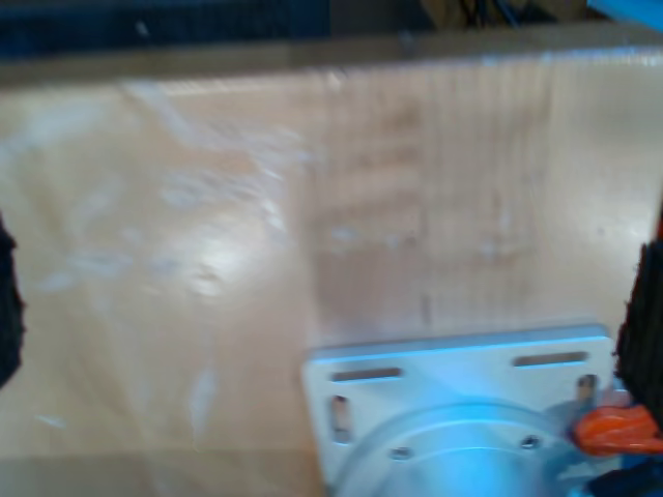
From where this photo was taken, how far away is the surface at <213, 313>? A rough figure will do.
roughly 10 inches
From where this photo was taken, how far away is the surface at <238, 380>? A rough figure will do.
roughly 11 inches
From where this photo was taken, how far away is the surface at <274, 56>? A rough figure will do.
roughly 9 inches
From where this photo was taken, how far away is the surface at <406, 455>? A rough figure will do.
roughly 10 inches
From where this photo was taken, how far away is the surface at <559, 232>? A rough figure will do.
roughly 9 inches
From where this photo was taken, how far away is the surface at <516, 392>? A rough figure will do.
roughly 10 inches
